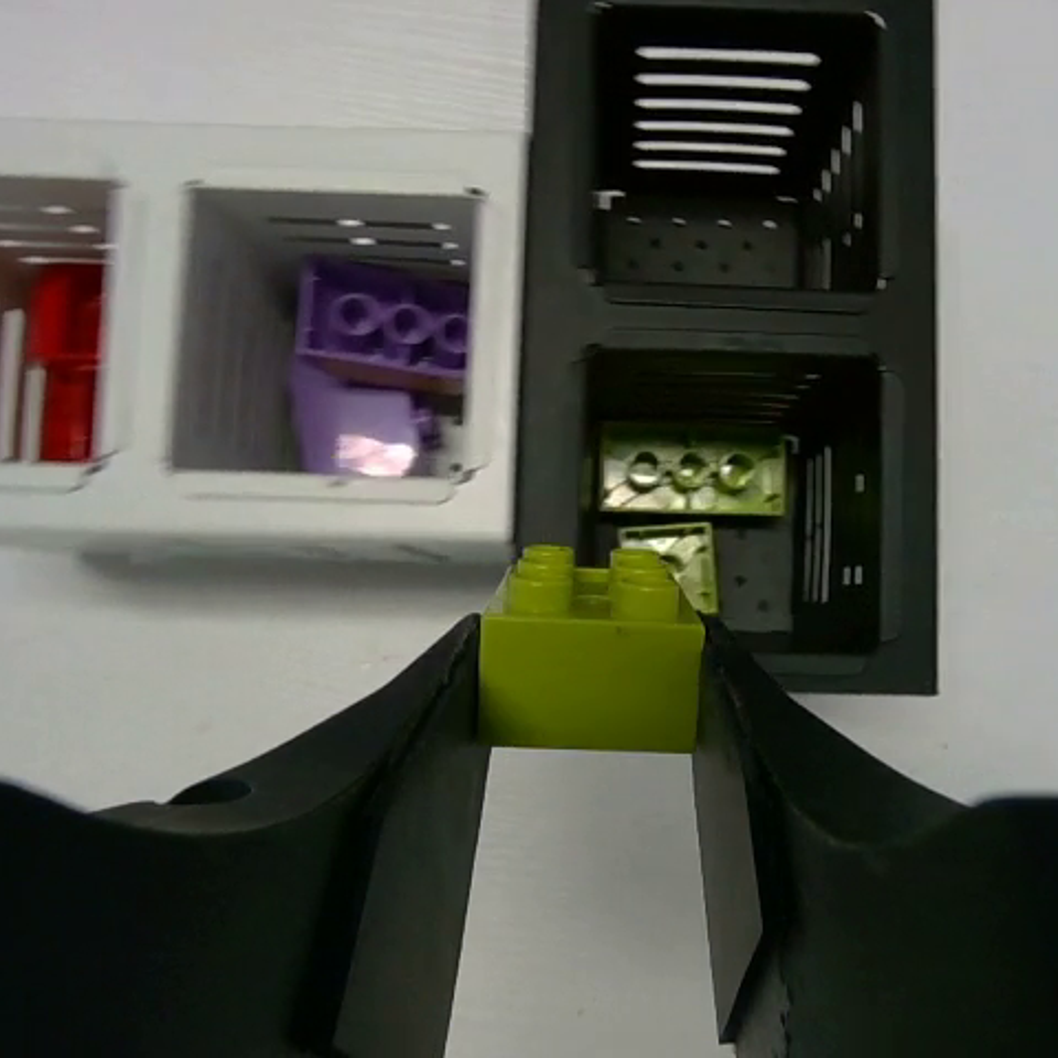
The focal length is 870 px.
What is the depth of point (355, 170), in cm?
21.9
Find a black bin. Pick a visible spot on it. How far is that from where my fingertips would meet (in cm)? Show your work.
Where the fingertips would meet: at (594, 638), depth ≈ 14.9 cm
Black bin: at (558, 265), depth ≈ 21.9 cm
Ahead = object depth − fingertip depth = 21.9 − 14.9 = 7.0 cm
Right of the fingertips ≈ -1.2 cm
Down from the fingertips ≈ -8.7 cm
Straight-line distance = √(ahead² + right² + down²) = √(7.0² + (-1.2)² + (-8.7)²) = 11.2 cm
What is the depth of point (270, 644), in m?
0.339
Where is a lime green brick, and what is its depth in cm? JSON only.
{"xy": [589, 644], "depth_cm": 12.3}
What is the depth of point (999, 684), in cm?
34.5
